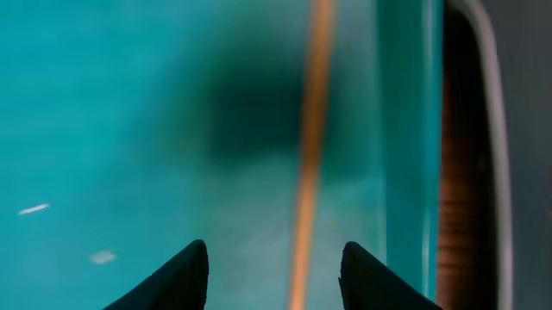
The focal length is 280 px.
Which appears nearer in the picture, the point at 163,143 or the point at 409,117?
the point at 409,117

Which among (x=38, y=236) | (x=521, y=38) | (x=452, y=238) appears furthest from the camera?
(x=38, y=236)

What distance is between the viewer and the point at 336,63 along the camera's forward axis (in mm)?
114

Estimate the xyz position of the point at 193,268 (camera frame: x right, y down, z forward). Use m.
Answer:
(-0.023, 0.033, 0.079)

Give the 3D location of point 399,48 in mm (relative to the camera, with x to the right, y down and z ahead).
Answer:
(48, -40, 105)

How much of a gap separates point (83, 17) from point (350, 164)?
0.13 meters

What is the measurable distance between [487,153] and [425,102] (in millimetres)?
39

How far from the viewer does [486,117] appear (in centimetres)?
11.1

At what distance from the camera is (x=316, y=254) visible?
0.446ft

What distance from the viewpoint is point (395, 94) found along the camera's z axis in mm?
111

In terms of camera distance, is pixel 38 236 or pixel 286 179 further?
pixel 38 236

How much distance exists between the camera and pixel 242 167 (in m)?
0.13

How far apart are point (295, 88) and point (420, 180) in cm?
6.4

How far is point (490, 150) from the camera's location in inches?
4.50

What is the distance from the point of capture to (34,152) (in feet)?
0.46

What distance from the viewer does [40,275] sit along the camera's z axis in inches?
6.28

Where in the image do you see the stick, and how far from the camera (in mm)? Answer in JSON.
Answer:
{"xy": [309, 155], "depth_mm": 125}

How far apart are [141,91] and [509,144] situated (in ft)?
0.52
